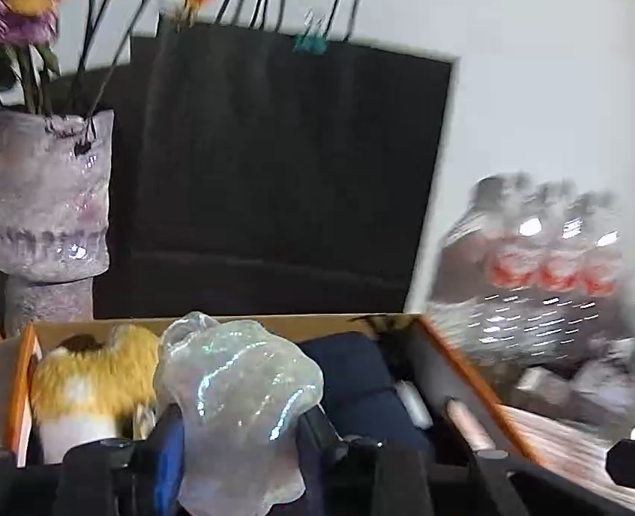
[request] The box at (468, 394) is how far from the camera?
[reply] 0.407 meters
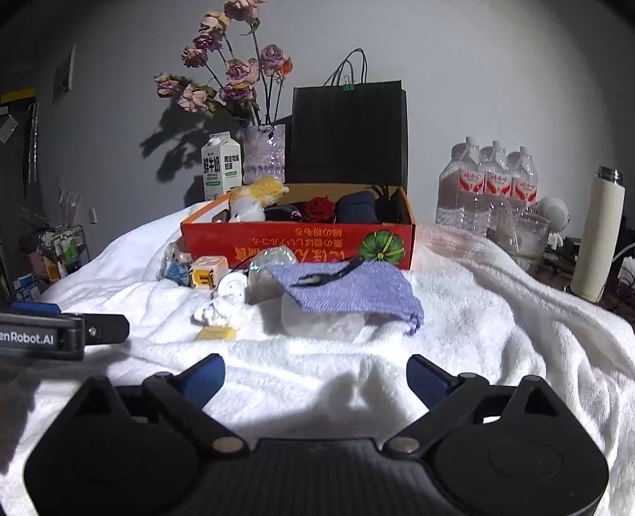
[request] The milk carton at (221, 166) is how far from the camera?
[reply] 0.653 meters
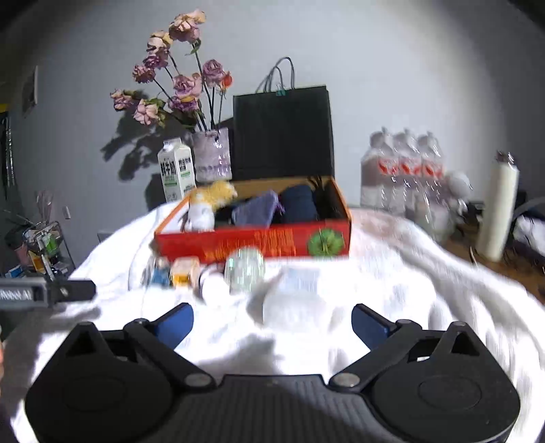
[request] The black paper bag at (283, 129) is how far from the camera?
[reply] 0.567 meters
